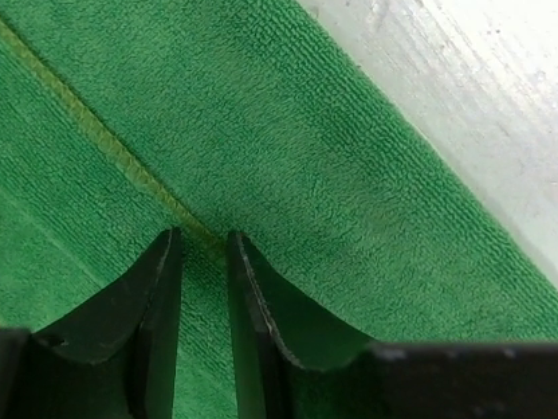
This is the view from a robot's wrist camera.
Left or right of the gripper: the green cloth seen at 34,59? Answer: Left
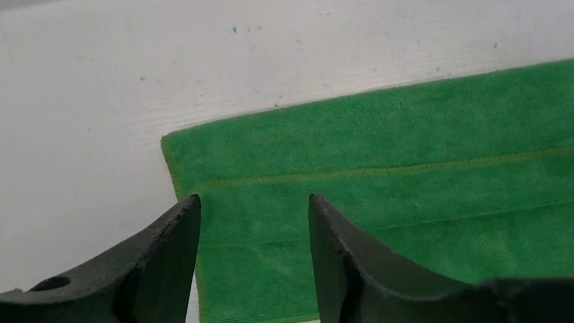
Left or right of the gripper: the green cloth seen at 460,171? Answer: Right
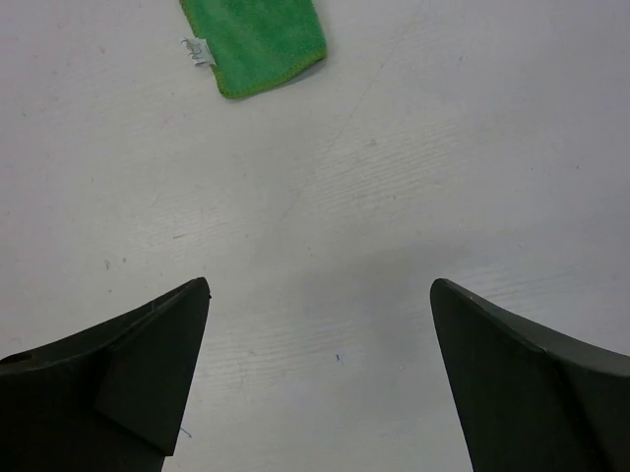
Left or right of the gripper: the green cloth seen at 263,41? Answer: Left
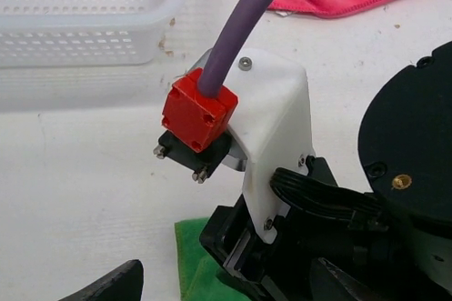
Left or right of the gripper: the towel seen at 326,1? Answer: Right
